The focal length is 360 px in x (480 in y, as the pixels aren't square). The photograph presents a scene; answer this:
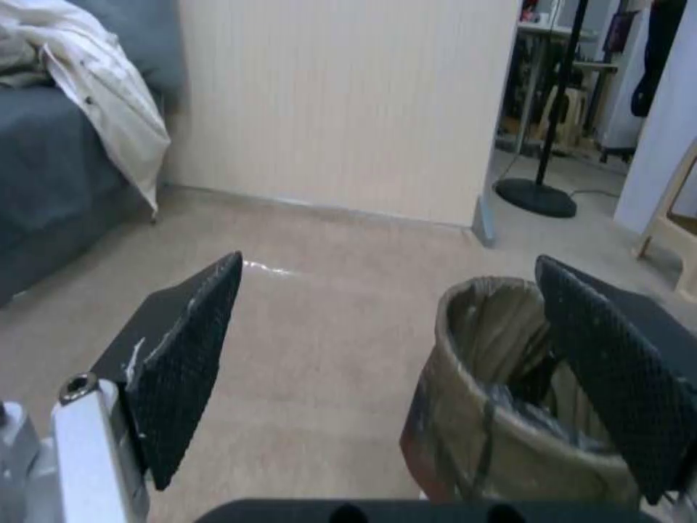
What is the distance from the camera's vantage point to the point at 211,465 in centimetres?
49.8

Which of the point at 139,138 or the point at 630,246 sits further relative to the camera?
the point at 630,246

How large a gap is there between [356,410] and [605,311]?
1.887 feet

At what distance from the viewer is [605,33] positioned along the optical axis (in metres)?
4.045

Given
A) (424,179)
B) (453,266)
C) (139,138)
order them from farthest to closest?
(424,179) > (453,266) > (139,138)

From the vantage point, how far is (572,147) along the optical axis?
339.6cm

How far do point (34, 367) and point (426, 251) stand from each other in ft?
3.253

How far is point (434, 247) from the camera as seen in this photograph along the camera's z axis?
1.213m

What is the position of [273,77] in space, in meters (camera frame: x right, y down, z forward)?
(-0.256, -0.477, 1.190)

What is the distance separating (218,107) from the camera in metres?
1.214

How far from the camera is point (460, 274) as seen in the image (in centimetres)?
109.2

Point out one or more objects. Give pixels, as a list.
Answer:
- can (508, 393)

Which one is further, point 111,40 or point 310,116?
point 310,116

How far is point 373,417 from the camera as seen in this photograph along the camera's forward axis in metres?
0.624

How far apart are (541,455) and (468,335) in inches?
7.89

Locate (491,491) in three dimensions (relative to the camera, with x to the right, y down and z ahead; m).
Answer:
(0.135, 0.161, 0.336)

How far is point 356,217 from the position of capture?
1306mm

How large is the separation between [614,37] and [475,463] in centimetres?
484.5
